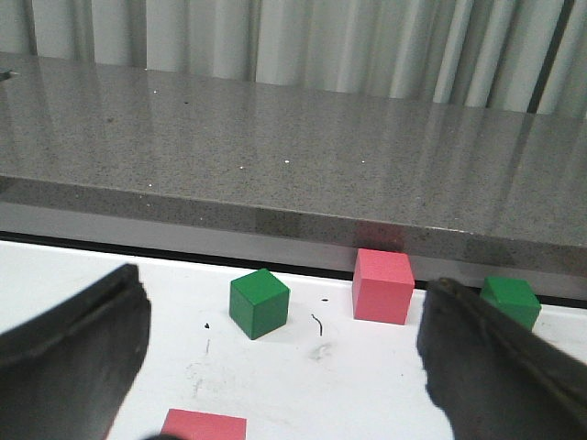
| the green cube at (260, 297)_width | 7.4 cm. |
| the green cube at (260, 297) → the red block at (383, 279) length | 14.0 cm. |
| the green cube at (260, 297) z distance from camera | 47.4 cm. |
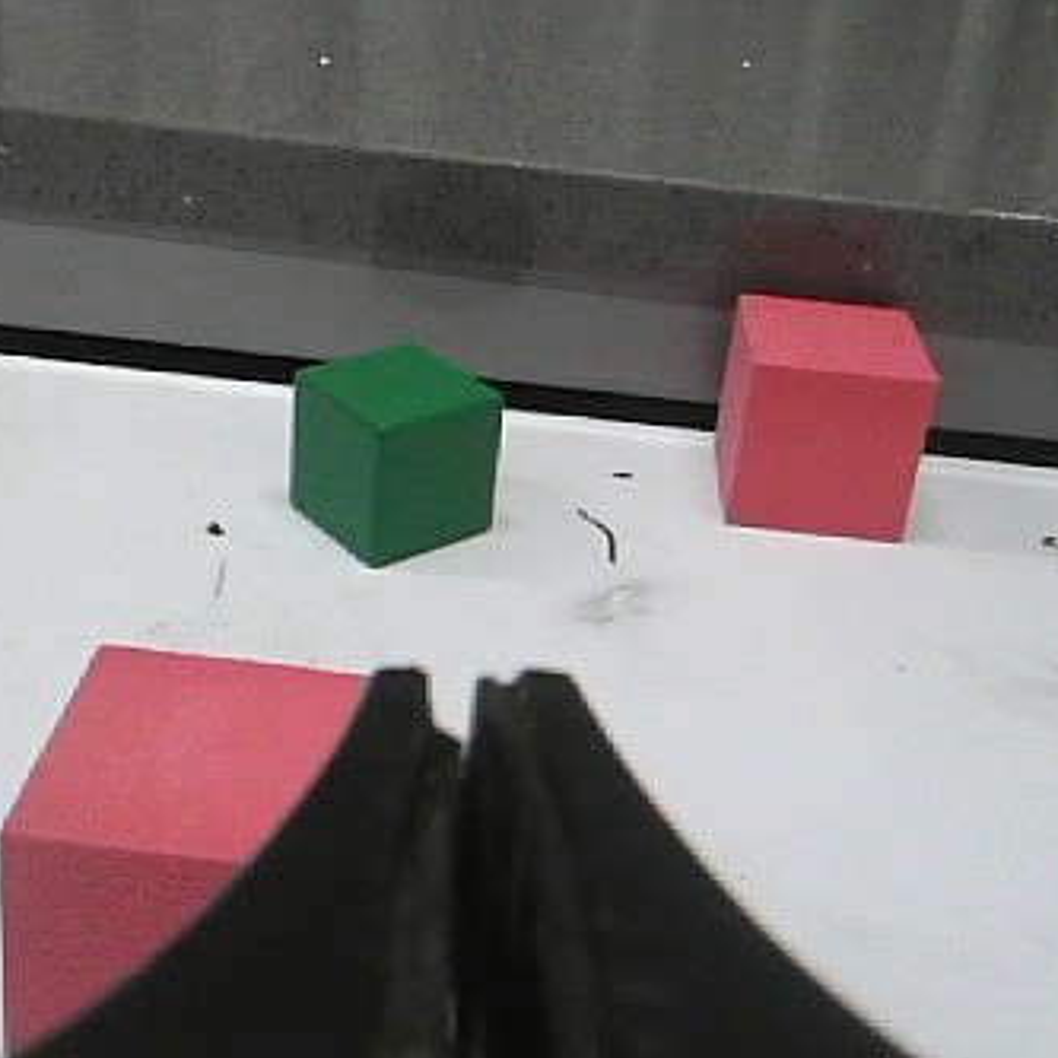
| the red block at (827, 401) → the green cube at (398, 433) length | 14.1 cm. |
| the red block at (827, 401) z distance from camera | 50.2 cm. |
